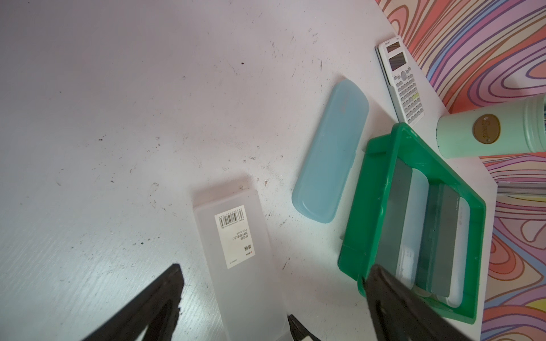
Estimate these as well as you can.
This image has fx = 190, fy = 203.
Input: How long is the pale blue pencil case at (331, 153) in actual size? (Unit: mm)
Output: 219mm
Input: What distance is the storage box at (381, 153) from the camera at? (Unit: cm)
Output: 30.8cm
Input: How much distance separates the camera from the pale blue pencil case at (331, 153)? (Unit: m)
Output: 0.286m
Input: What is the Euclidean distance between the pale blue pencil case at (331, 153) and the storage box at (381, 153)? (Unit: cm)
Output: 9.0cm
